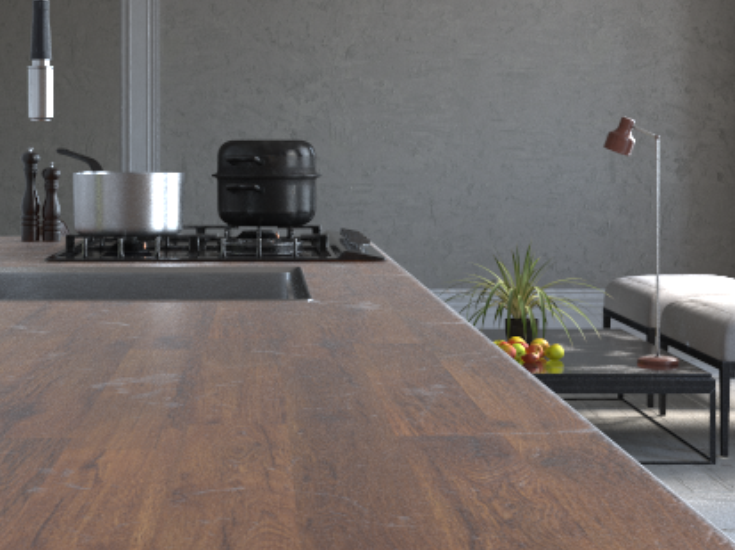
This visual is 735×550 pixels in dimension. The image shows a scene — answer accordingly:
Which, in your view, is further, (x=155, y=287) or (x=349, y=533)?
(x=155, y=287)

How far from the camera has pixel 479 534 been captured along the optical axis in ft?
2.23

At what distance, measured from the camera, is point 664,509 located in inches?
28.8

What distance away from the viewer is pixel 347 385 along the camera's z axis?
1098 mm

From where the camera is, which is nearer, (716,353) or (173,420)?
(173,420)

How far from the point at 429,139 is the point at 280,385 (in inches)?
284

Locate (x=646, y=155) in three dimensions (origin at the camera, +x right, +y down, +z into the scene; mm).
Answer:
(1453, -629, 8335)

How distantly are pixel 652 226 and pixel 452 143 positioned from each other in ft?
3.70

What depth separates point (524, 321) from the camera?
18.3ft

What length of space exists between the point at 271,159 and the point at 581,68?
5.85m

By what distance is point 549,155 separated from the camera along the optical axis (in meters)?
8.30

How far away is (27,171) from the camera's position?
2753 mm

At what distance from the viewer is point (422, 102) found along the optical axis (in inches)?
324

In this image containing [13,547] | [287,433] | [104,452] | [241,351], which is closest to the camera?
[13,547]

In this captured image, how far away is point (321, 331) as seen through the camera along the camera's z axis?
4.64ft

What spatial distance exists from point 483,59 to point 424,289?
6509 mm

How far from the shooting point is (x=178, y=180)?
241 centimetres

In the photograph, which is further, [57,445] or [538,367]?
[538,367]

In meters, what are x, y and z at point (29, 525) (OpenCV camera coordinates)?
(-0.15, 0.11, 0.68)

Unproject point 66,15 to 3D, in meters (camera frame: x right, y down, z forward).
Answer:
(-2.02, -1.74, 10.37)

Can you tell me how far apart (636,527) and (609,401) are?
5.88 metres

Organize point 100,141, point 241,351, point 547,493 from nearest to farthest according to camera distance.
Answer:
point 547,493
point 241,351
point 100,141

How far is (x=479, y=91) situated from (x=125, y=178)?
6.03m
